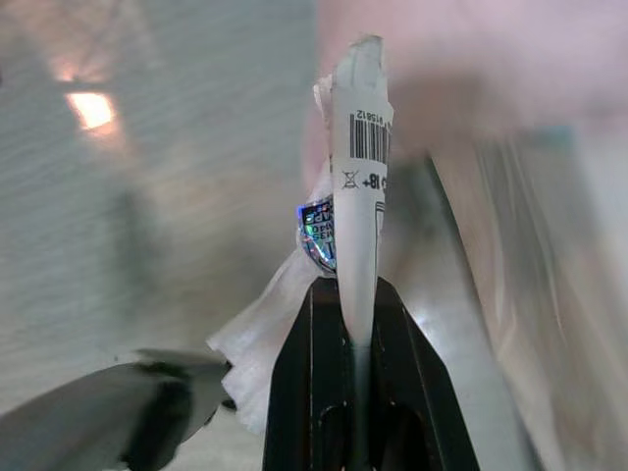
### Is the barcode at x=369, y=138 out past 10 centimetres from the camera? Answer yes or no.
No.

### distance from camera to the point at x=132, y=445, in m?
Roughly 0.314 metres.

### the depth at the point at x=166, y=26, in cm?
Roughly 85.7 centimetres.

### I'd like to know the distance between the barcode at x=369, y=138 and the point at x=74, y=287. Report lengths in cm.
Roughly 93.8 centimetres.

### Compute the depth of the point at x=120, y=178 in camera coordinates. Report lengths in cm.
Roughly 84.6 centimetres.

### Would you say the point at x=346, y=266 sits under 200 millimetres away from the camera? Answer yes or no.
Yes.

